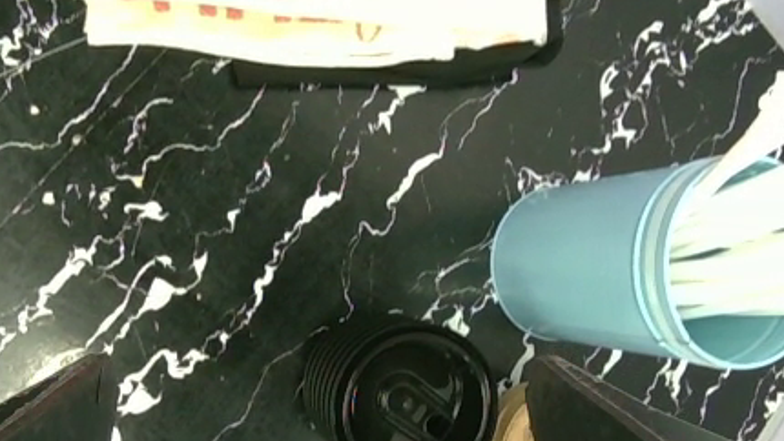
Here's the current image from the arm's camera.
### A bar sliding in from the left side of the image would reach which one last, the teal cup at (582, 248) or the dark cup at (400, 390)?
The teal cup.

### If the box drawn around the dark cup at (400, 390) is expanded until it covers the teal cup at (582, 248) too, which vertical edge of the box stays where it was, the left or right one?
Left.

